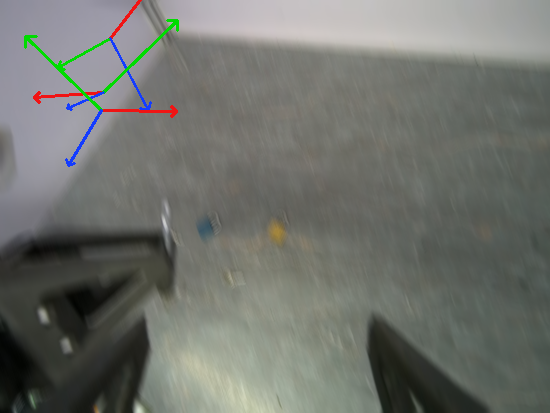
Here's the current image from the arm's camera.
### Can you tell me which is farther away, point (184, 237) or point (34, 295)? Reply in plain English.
Point (184, 237), I'd say.

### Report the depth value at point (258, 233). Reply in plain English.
396 mm or so.

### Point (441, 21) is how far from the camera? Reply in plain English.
Depth: 438 mm.

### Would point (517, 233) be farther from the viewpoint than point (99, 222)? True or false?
false

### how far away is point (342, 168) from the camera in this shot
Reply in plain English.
Estimated at 412 mm.

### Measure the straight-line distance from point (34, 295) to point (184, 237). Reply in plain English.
Estimated: 311 mm.

